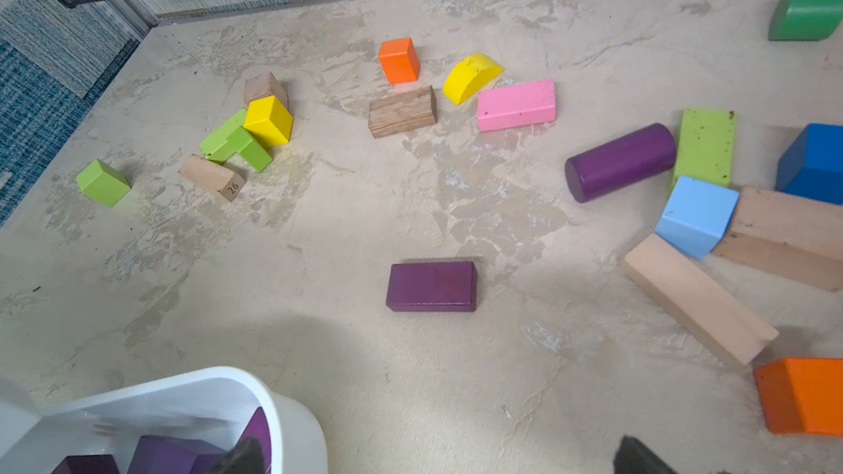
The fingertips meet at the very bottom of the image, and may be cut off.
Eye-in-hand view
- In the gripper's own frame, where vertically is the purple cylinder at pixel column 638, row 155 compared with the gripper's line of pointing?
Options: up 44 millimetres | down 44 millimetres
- up 44 millimetres
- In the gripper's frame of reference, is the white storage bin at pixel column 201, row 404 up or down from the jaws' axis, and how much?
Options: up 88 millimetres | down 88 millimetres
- down 88 millimetres
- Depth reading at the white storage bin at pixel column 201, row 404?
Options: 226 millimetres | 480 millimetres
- 226 millimetres
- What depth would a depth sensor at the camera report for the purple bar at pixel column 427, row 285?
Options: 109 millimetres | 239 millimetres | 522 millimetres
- 239 millimetres
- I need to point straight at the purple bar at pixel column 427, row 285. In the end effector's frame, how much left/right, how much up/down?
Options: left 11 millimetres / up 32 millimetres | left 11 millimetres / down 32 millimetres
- left 11 millimetres / down 32 millimetres
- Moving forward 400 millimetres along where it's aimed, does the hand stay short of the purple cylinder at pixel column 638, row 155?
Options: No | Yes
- No
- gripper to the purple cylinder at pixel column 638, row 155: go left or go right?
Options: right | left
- right
